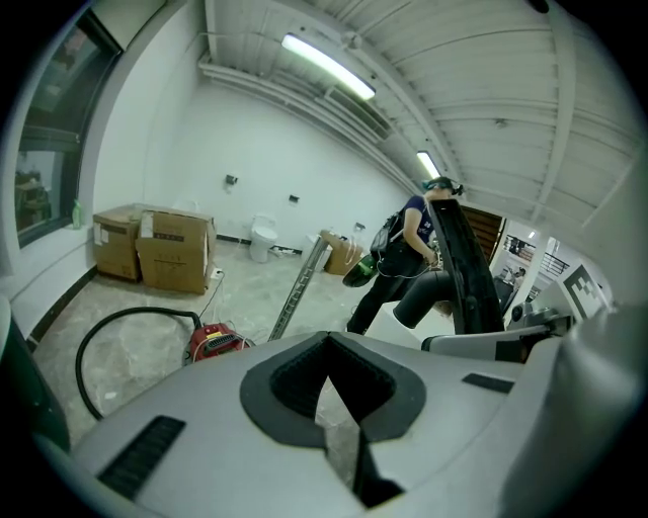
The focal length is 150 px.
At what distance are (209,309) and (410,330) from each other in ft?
4.754

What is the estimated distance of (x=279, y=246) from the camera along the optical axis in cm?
284.2

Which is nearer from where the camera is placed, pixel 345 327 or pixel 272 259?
pixel 345 327

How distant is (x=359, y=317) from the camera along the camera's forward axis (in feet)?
4.163

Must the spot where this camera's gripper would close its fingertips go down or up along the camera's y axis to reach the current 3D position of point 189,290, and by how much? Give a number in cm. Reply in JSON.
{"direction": "down", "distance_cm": 23.4}

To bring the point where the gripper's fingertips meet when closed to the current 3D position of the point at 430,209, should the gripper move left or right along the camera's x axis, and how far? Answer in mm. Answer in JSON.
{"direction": "right", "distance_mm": 151}

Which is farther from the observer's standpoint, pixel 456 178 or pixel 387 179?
pixel 387 179

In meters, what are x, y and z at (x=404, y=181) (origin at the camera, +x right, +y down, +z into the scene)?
(1.880, -1.807, 3.216)

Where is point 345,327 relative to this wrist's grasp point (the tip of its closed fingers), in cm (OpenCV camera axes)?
(19.4, 66.5, 135.7)

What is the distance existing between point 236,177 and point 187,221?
157.8 cm

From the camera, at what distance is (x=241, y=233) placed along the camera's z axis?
2411mm

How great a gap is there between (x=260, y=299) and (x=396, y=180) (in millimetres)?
3871

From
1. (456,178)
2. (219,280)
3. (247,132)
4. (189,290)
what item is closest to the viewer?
(189,290)

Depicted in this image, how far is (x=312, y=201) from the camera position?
2.780 meters

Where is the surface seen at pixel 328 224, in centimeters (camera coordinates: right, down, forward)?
(5.5, -68.3, 313.2)

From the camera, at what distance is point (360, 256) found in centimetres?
288.9

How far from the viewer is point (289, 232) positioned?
2819 millimetres

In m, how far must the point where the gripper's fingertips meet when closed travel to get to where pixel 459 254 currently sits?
0.166

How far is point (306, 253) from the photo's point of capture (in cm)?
271.7

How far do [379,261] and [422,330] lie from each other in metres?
0.594

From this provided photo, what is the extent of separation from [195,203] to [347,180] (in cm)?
269.4

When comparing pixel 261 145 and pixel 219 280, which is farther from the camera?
pixel 261 145

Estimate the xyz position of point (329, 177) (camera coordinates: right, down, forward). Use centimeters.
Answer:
(7.0, -151.9, 273.0)

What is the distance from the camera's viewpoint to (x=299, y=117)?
6.583 feet

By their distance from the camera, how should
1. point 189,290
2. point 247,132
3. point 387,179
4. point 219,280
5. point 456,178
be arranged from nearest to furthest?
point 189,290, point 219,280, point 247,132, point 456,178, point 387,179

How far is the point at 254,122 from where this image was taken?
5.818ft

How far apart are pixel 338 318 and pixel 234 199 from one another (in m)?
2.315
